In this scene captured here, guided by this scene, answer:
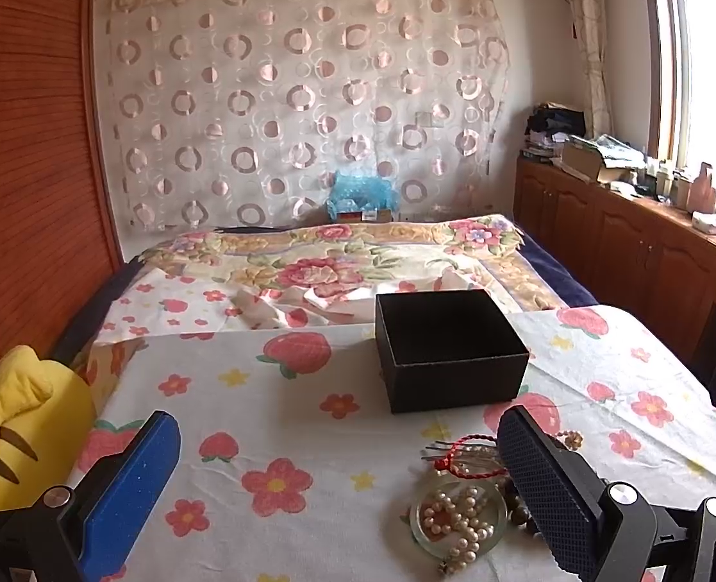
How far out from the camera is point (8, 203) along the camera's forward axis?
0.622 metres

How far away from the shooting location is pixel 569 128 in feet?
6.196

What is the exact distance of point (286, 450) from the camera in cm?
30.7

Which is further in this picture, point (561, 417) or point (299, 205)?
point (299, 205)

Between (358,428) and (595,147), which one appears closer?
(358,428)

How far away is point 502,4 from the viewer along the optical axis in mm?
1760

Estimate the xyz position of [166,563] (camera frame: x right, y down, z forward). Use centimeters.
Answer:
(-13.1, 19.0, 20.2)

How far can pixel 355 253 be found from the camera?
1384 millimetres

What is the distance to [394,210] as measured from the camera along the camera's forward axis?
2.150 meters

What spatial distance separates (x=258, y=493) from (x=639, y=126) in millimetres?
2287

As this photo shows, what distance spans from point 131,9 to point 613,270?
2.783 metres

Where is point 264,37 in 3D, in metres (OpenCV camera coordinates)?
(-0.474, -1.338, 1.725)

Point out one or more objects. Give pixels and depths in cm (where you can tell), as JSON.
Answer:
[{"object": "pearl string", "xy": [459, 520]}, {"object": "yellow plush toy", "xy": [13, 436], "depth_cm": 36.7}, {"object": "open black box", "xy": [449, 350], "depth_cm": 43.1}, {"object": "folded floral blanket", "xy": [340, 262], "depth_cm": 133.1}, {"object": "red cord bracelet", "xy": [459, 462]}, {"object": "flowered bed sheet", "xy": [276, 539], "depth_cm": 23.2}]

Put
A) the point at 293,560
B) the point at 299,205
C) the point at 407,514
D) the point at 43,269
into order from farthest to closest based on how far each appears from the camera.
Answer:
the point at 299,205 → the point at 43,269 → the point at 407,514 → the point at 293,560

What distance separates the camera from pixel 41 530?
0.045 m

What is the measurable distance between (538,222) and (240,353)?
2101 mm

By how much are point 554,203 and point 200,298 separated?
1812 mm

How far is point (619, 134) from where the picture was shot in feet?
5.674
